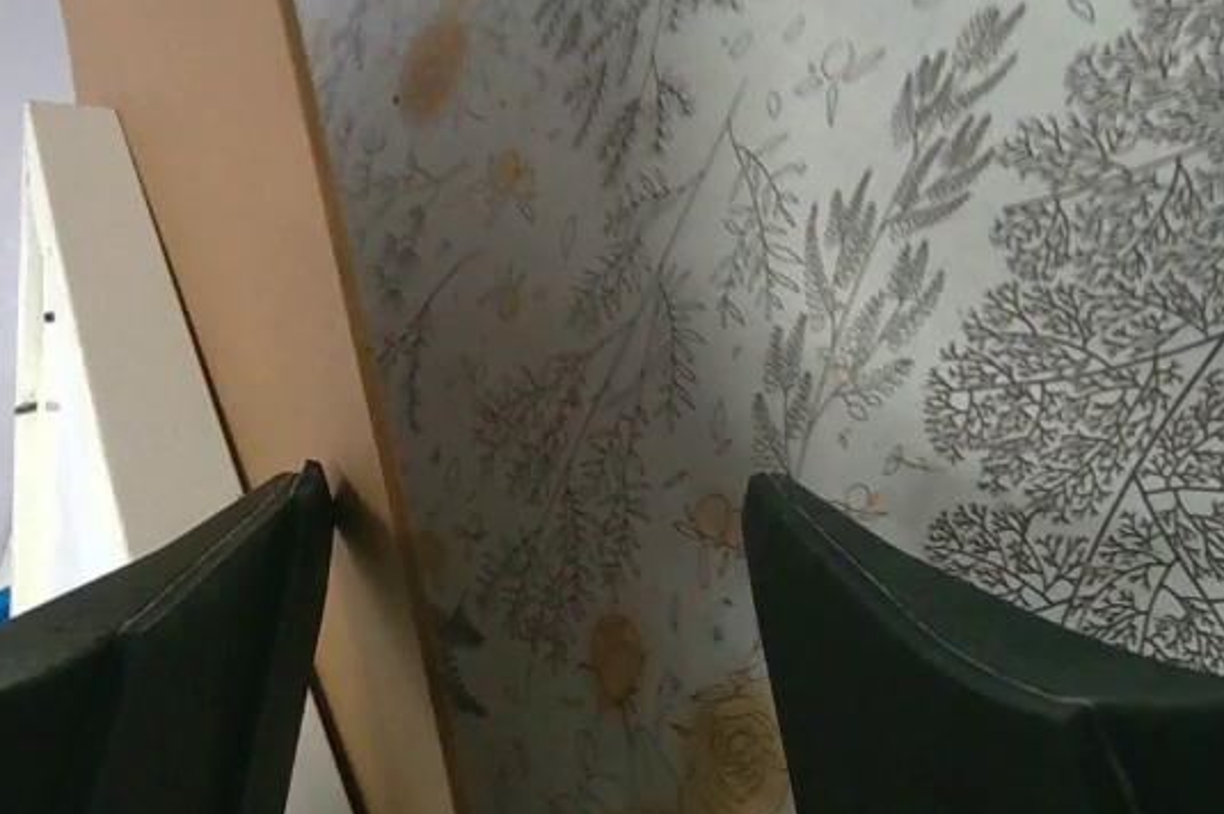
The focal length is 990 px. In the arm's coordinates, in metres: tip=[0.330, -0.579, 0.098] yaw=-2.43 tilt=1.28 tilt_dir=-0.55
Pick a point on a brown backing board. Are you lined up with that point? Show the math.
Brown backing board: pixel (181, 28)
Spot straight below the gripper: (539, 482)
Error right in the picture ~ -0.061 m
Error up in the picture ~ 0.091 m
Picture right, in the arm's axes = (cos(yaw), sin(yaw)) = (cos(-2.43), sin(-2.43)) = (-0.757, -0.653)
Picture up, in the arm's axes = (-sin(yaw), cos(yaw)) = (0.653, -0.757)
Move = error right * picture right + error up * picture up = -0.061 * (-0.757, -0.653) + 0.091 * (0.653, -0.757) = (0.106, -0.029) m
Target = tip + move = (0.330, -0.579) + (0.106, -0.029) = (0.436, -0.608) m
Distance to move = sqrt(0.106**2 + (-0.029)**2) = 0.110 m
Lined up (within 0.02 m)? 0.110 >= 0.02, so no
